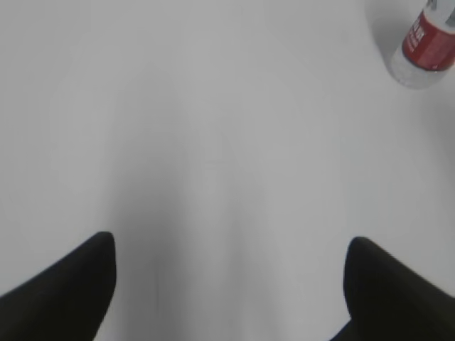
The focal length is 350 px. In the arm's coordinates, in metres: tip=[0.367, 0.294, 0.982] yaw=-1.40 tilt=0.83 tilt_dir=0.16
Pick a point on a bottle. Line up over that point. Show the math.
Bottle: at (426, 46)
Spot straight below the gripper: (228, 307)
Offset right in the image ~ 0.202 m
Offset up in the image ~ 0.250 m
Image right, in the arm's axes = (cos(yaw), sin(yaw)) = (cos(-1.40), sin(-1.40)) = (0.170, -0.985)
Image up, in the arm's axes = (-sin(yaw), cos(yaw)) = (0.985, 0.170)
Move = offset right * image right + offset up * image up = 0.202 * (0.170, -0.985) + 0.250 * (0.985, 0.170) = (0.281, -0.156) m
Goal = tip + move = (0.367, 0.294) + (0.281, -0.156) = (0.648, 0.138) m
Length of the move = sqrt(0.281**2 + (-0.156)**2) = 0.321 m
Lined up before the move (within 0.02 m)? 0.321 >= 0.02, so no
